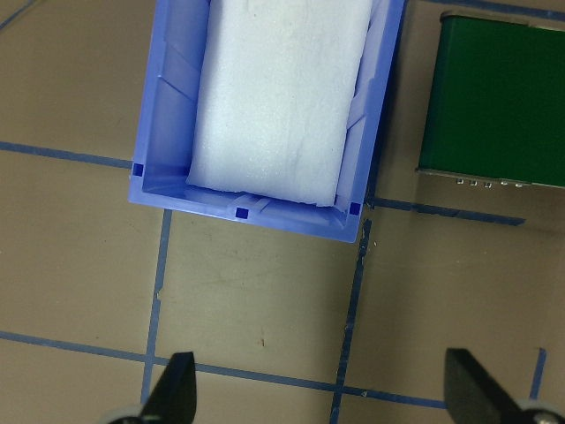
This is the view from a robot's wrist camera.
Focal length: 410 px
| forward gripper travel left to the white foam seen at (281, 57) (centimeters) | 30.7 |
| in-plane offset from the gripper axis to the white foam seen at (281, 57) (centimeters; count right and down as positive) | [-1.9, -19.3] |
